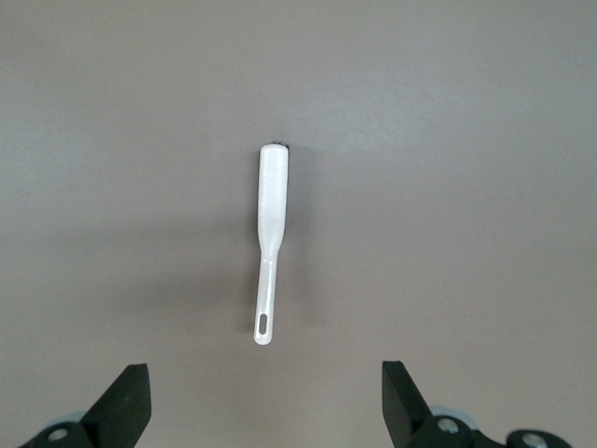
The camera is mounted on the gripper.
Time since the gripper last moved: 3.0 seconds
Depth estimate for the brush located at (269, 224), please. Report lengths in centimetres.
54.3
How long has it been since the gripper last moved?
It has been 3.0 seconds since the gripper last moved.
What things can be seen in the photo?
A long brush-like item with a hole in its handle lies on a plain surface, with two gripper fingers at the bottom edge.
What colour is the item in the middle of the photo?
White
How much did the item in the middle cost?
I can't tell its price from the photo.
